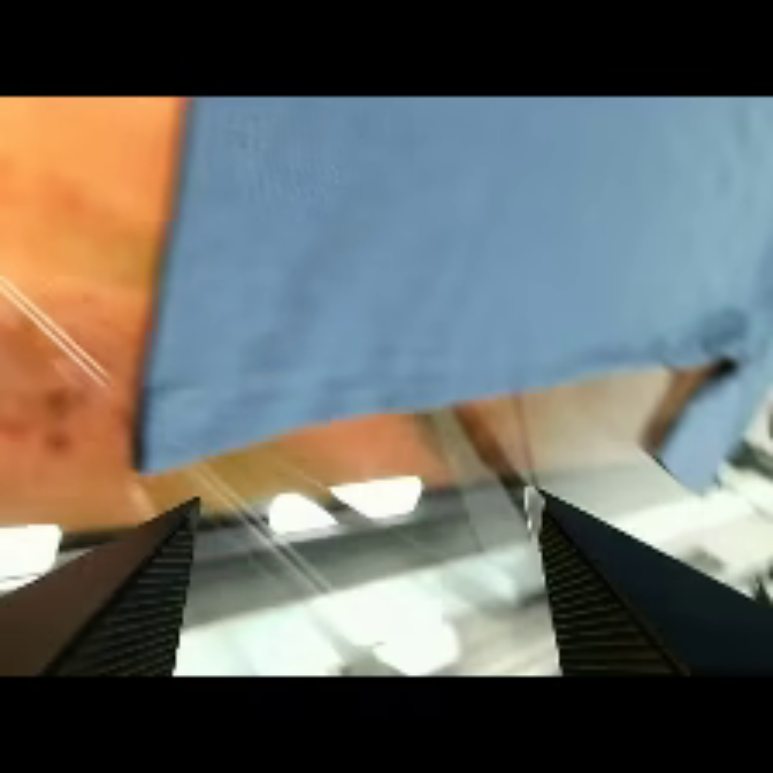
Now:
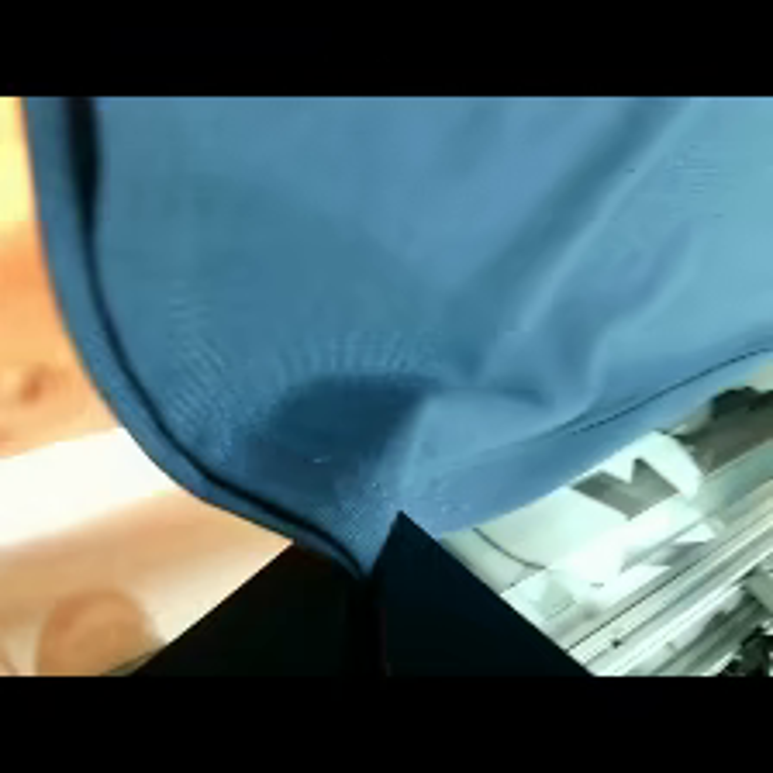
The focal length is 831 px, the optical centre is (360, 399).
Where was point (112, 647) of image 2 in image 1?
[107, 499]
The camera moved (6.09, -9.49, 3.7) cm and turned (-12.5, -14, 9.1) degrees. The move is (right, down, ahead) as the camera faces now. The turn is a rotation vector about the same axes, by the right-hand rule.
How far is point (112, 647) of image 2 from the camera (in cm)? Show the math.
In image 1: (107, 499)
Lens distortion: small
Without the rotation = (107, 499) rotated by (12.5, 14, -9.1) degrees = (322, 338)
Disparity in y = 338 - 647 = -309 px
Pixels from centre = 338 - 399 = -61 px
Depth = (focal length · move down - pixels from centre · move ahead) / disparity = (831 · (-9.49) - (-61) · 3.7) / (-309) = (-7886.19 - (-225.7)) / (-309) = -7660.49 / (-309) = 24.8 cm
